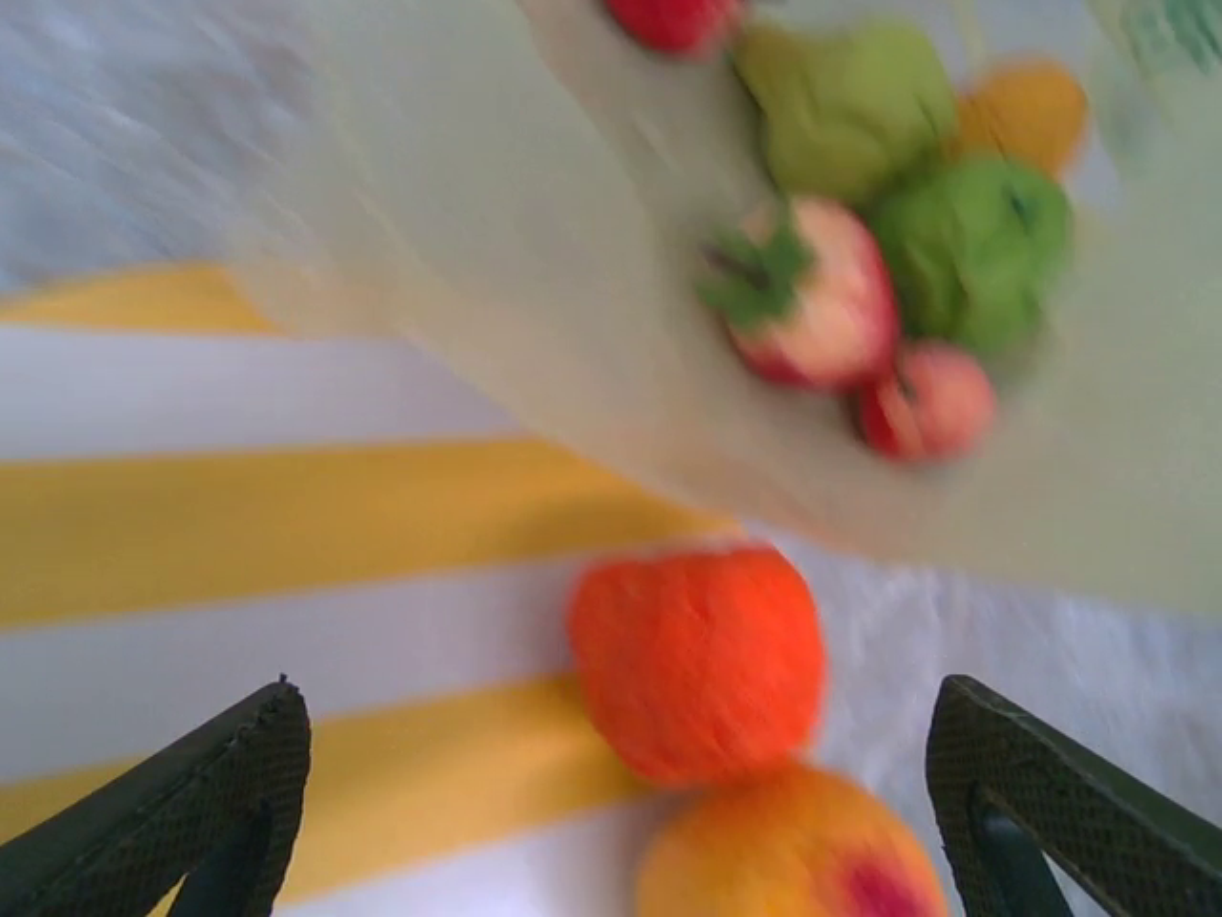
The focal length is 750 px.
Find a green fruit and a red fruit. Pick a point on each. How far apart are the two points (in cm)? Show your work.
Green fruit: at (854, 100), depth ≈ 25.0 cm
Red fruit: at (930, 409), depth ≈ 24.5 cm
Offset in the image plane ≈ 10.7 cm
Depth offset = 25.0 − 24.5 = 0.5 cm
Distance = √(offset in the image plane² + depth offset²) = √(10.7² + 0.5²) = 10.7 cm
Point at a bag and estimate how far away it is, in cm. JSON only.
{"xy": [499, 191], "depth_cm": 23.6}
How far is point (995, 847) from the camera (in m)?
0.082
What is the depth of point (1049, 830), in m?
0.070
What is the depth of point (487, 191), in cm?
23.4
